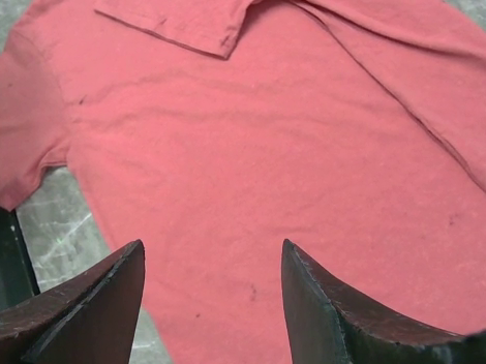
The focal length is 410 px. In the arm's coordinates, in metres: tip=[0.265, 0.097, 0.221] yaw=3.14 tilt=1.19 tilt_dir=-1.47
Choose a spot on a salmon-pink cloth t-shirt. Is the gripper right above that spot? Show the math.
Salmon-pink cloth t-shirt: at (234, 105)
Going straight down, the gripper lands at: (282, 295)
Error right in the picture ≈ -0.041 m
Error up in the picture ≈ 0.185 m
Picture right, in the arm's axes = (cos(yaw), sin(yaw)) = (cos(3.14), sin(3.14)) = (-1.000, 0.002)
Picture up, in the arm's axes = (-sin(yaw), cos(yaw)) = (-0.002, -1.000)
Move = error right × picture right + error up × picture up = -0.041 × (-1.000, 0.002) + 0.185 × (-0.002, -1.000) = (0.041, -0.185) m
Goal = tip + move = (0.265, 0.097) + (0.041, -0.185) = (0.306, -0.088) m
Length of the move = √(0.041² + (-0.185)²) = 0.189 m
Lined up (within 0.02 m)? 0.189 ≥ 0.02, so no
